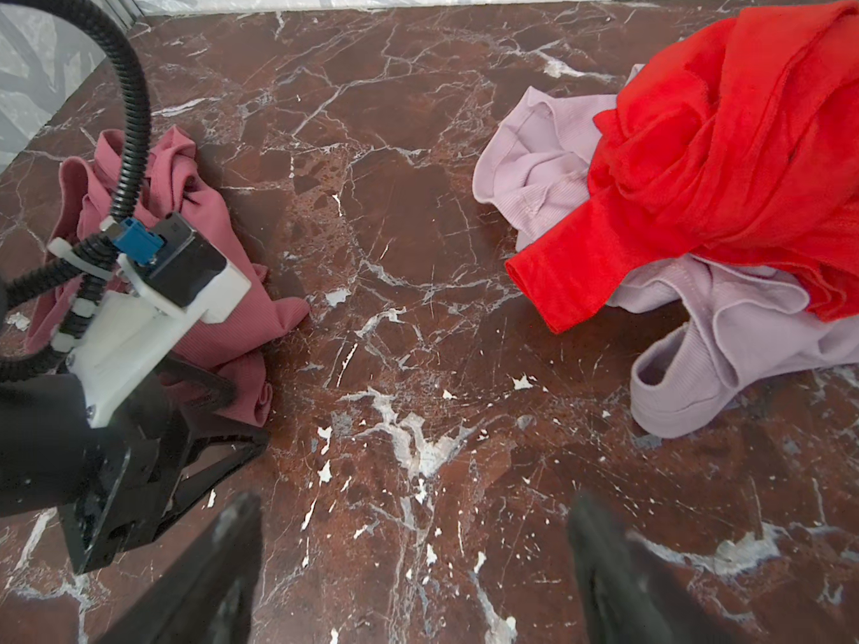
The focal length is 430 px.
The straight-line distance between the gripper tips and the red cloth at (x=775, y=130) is 0.25 meters.
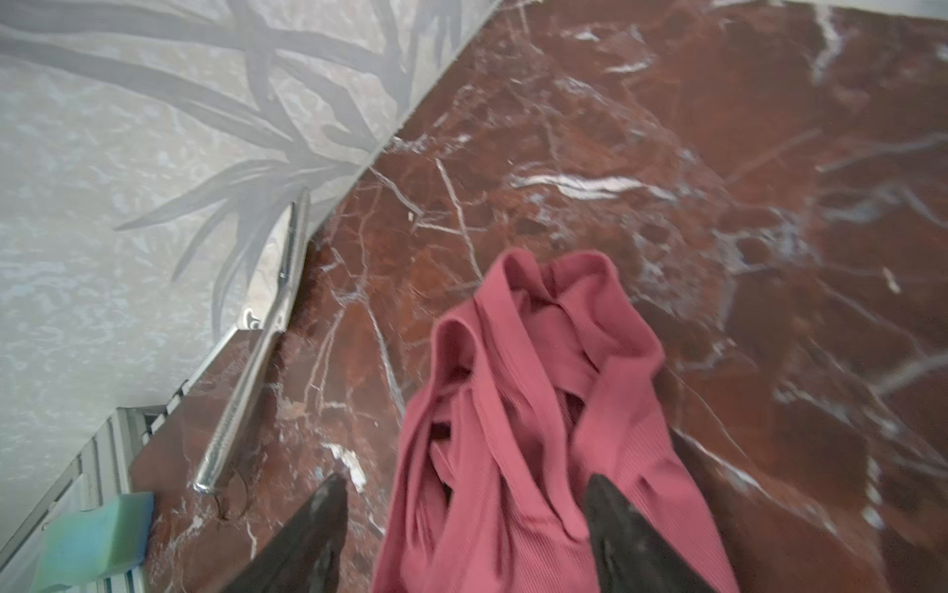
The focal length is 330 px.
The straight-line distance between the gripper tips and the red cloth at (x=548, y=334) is 0.13 meters.
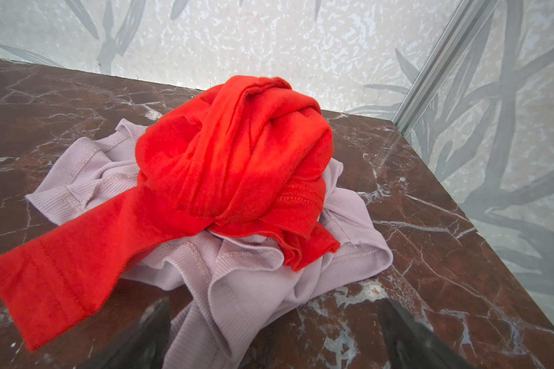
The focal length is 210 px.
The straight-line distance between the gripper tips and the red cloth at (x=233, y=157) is 0.08 meters.
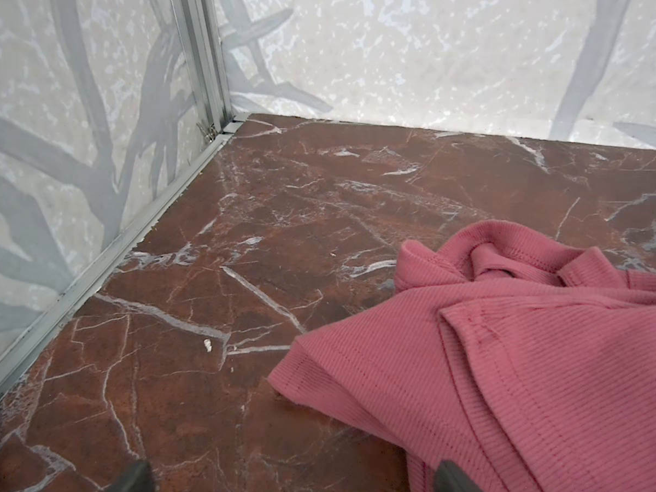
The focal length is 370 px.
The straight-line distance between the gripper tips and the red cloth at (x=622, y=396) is 0.11 meters.
